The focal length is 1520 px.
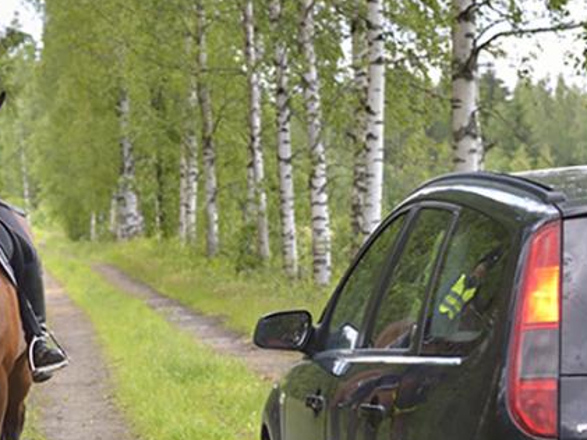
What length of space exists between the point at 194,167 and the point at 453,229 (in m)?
44.2

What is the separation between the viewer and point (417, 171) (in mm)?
37383

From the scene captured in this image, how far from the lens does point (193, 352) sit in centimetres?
1935

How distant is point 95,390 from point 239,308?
9.91m

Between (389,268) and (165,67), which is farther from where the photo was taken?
(165,67)

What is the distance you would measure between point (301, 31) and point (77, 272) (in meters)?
20.2

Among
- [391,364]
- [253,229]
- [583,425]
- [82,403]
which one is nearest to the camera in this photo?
[583,425]

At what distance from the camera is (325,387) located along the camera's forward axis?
246 inches

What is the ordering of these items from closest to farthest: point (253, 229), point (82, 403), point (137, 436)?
point (137, 436) < point (82, 403) < point (253, 229)

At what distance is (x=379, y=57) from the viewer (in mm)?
21363

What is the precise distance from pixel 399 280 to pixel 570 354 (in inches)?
61.4

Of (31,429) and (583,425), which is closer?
(583,425)

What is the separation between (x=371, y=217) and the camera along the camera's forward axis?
21857mm

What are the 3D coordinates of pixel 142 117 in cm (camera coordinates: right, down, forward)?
(-475, -324, 4822)

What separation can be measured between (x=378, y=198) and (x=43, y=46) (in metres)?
39.2

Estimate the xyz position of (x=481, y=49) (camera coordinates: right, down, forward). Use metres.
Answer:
(1.92, -1.74, 16.07)

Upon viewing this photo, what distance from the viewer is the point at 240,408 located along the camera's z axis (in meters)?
14.4

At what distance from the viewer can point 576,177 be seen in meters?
5.17

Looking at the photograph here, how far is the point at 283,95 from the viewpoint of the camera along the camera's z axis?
30853 mm

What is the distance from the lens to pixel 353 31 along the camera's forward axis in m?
24.9

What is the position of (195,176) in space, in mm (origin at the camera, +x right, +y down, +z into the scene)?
(-3100, -1396, 48554)

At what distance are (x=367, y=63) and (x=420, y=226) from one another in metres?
16.5

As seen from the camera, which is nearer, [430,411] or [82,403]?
[430,411]
